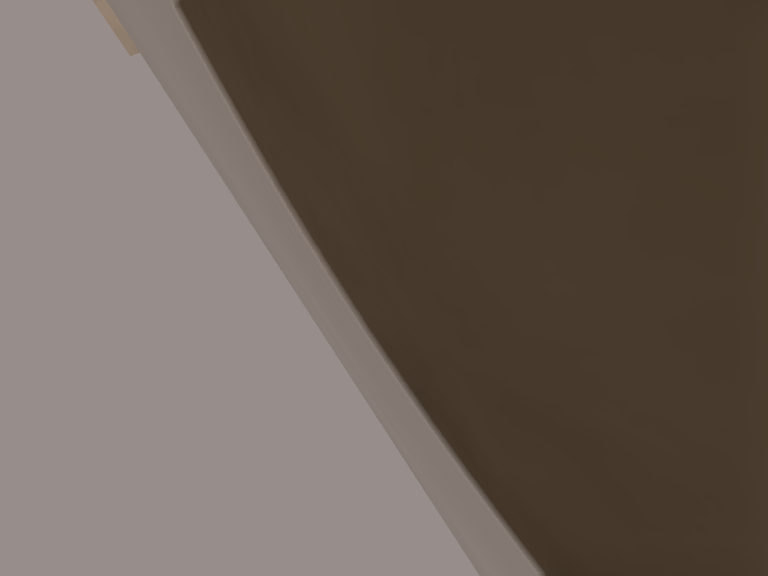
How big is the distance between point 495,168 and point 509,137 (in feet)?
0.070

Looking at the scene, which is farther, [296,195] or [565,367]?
[296,195]

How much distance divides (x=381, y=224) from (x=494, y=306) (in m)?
0.176

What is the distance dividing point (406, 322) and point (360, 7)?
0.421 meters

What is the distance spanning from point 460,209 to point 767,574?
0.255m

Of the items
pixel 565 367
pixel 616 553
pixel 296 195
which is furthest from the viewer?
pixel 296 195

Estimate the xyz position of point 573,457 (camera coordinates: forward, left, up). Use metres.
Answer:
(0.301, -0.165, -0.147)

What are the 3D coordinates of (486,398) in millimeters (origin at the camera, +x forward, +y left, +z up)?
(420, -124, -134)

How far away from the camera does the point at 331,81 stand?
0.298m

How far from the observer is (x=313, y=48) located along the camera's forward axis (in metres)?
0.292

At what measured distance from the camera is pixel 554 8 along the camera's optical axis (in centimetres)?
11.6

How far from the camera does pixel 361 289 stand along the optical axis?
29.66 inches

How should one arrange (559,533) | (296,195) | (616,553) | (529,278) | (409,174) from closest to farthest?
(529,278) < (409,174) < (616,553) < (559,533) < (296,195)

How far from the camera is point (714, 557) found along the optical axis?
208 millimetres

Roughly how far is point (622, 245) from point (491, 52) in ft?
0.322

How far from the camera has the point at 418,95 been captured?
0.674 feet

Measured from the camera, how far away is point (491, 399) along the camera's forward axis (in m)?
0.406

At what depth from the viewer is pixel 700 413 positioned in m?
0.158

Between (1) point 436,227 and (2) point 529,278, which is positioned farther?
(1) point 436,227

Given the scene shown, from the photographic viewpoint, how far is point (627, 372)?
0.603 ft

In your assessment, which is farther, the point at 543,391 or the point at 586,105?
the point at 543,391

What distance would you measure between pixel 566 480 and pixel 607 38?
0.376 meters

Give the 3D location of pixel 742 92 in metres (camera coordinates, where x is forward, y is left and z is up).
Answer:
(0.089, -0.093, 0.051)
